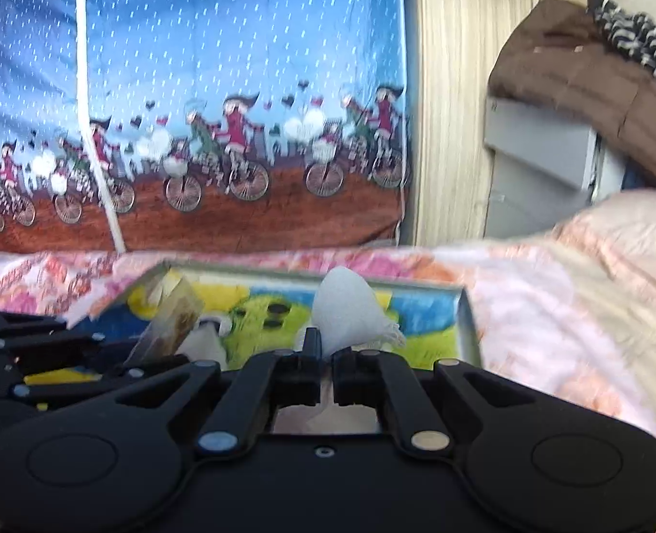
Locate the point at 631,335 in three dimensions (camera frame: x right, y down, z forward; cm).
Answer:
(33.0, 7.7, 28.0)

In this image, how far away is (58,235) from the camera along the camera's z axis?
0.77 m

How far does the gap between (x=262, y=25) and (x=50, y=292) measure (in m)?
0.72

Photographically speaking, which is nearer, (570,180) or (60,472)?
(60,472)

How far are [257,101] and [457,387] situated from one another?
832mm

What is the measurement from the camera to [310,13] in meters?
0.71

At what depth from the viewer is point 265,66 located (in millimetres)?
741

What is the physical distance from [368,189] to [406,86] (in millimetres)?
306

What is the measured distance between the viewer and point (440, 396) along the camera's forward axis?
0.274ft

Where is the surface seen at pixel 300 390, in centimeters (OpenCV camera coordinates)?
(-0.8, 3.4, 9.4)

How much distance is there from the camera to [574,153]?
1.698 feet

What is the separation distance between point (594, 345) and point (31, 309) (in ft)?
2.22

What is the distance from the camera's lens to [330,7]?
0.72 metres

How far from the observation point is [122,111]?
0.68 meters

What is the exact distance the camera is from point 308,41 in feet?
2.44

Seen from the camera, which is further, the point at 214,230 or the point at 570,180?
the point at 214,230
